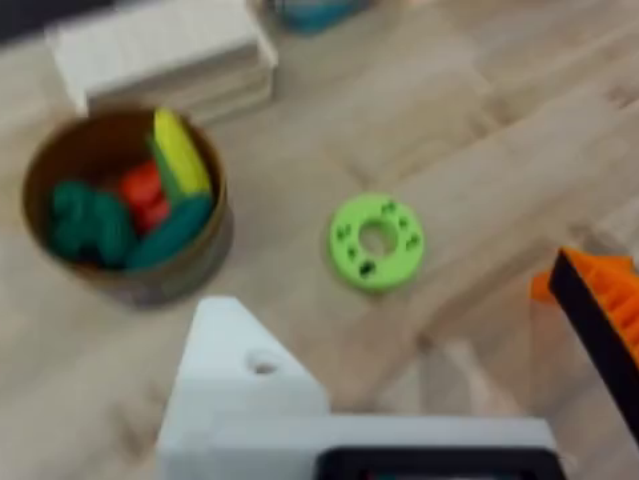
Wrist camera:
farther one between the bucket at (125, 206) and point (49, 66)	Point (49, 66)
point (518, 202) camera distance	49.5 centimeters
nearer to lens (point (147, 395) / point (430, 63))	Point (147, 395)
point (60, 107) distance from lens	47.9 centimeters
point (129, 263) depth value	35.9 centimeters
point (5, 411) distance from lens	37.4 centimeters
